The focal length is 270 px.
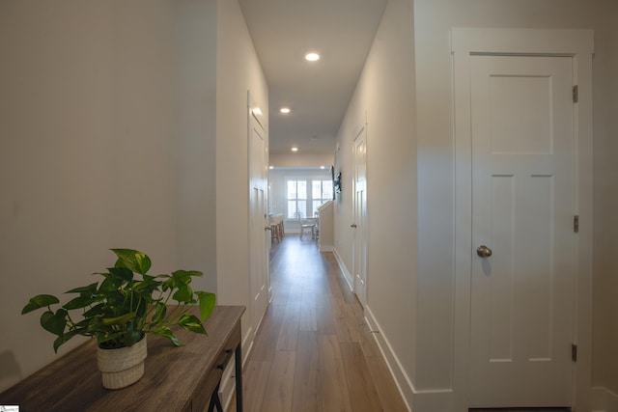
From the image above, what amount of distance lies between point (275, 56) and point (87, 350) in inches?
107

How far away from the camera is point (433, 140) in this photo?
58.0 inches

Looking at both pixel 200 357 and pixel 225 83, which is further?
pixel 225 83

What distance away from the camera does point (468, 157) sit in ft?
4.91

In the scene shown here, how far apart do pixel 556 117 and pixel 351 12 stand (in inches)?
61.5

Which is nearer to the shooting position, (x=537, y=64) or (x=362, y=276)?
(x=537, y=64)

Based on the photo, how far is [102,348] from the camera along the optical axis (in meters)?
0.65

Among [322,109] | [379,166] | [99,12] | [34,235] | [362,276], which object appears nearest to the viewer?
[34,235]

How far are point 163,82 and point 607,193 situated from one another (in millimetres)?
2522

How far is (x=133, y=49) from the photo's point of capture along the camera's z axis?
1.23 meters

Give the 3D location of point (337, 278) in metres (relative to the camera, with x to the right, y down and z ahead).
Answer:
(0.45, 1.14, 4.28)

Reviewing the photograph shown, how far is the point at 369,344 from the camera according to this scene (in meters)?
2.29

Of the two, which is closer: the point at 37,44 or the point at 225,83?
the point at 37,44

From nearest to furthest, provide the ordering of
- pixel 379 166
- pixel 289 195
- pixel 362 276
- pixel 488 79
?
pixel 488 79 < pixel 379 166 < pixel 362 276 < pixel 289 195

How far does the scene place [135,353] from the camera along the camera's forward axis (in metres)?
0.68

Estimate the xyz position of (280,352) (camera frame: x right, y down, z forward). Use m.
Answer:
(-0.23, 1.18, 2.18)

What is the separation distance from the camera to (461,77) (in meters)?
1.49

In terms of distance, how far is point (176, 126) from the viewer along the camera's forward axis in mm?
1510

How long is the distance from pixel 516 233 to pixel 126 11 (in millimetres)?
2239

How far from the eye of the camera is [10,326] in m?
0.71

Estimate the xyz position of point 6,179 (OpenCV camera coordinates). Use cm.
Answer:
(-78, -7, 70)

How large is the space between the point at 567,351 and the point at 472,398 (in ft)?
1.97

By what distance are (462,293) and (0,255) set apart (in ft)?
6.07
